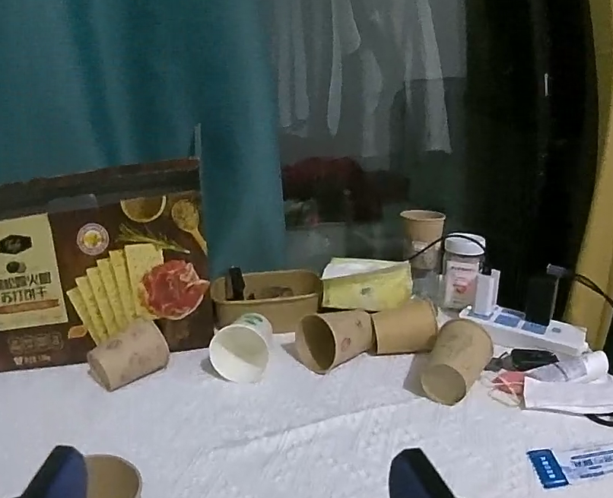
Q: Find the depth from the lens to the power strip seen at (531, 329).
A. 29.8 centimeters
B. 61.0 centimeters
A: B
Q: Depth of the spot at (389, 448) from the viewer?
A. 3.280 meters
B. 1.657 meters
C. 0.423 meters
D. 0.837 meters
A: C
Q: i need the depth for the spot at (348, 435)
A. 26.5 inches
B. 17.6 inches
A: B
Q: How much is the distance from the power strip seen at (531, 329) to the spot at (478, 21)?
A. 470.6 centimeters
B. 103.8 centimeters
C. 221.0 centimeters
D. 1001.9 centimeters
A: B
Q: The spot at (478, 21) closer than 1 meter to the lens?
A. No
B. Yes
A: A
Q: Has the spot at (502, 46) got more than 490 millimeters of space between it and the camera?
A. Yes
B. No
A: A
